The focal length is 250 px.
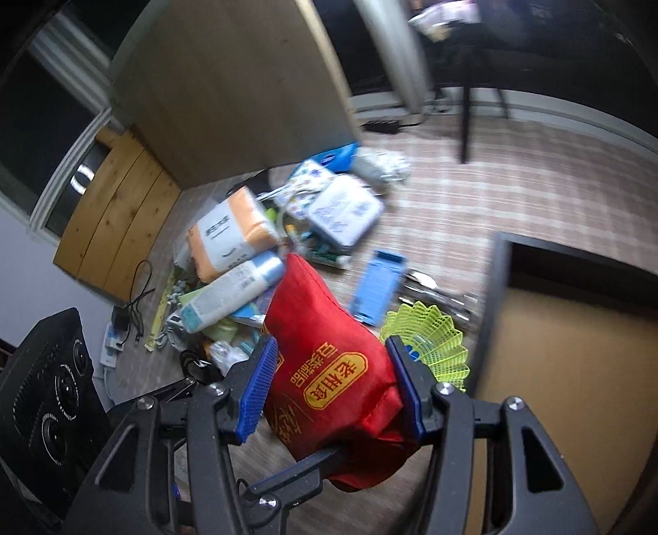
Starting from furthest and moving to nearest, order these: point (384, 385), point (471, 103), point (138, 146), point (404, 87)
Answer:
point (138, 146) > point (404, 87) > point (471, 103) > point (384, 385)

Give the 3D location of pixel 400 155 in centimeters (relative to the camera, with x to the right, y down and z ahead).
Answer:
(9.9, -16.5, 31.6)

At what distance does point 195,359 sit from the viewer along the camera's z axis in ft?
0.962

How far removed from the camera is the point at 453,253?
0.240 metres

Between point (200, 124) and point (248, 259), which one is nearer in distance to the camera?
point (248, 259)

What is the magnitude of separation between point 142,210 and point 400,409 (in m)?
0.743

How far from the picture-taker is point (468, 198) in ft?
0.839

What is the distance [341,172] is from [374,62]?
237 mm

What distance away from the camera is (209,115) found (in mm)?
371

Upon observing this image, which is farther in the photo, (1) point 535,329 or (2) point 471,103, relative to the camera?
(2) point 471,103

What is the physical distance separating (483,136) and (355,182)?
0.214 metres

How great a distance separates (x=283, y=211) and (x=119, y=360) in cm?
57.8

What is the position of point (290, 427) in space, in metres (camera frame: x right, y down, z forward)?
(-0.019, 0.075, 0.106)

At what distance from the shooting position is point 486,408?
0.220 feet

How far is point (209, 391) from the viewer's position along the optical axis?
7.3 cm

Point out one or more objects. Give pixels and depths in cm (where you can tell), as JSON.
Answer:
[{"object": "dark-rimmed box", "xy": [568, 338]}, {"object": "white bottle", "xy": [235, 294], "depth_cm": 27.7}, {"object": "black speaker", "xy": [45, 395]}, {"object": "blue tray", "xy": [378, 284], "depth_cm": 25.8}, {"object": "yellow-green mesh basket", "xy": [436, 338]}]

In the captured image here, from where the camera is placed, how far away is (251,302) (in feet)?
0.962

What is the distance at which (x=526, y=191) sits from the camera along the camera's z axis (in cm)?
22.4
